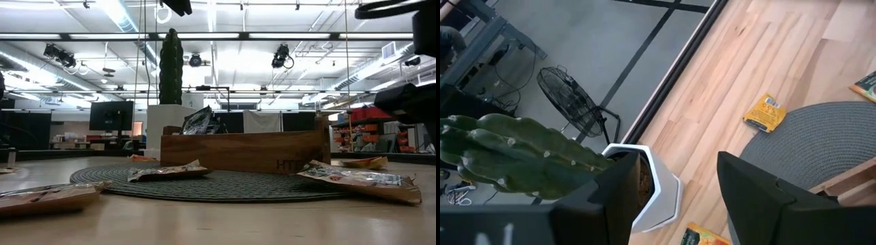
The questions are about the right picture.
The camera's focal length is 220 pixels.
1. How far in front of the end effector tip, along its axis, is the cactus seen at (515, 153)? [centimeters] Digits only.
4.7
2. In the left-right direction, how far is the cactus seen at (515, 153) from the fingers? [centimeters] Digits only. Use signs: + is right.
-11.7
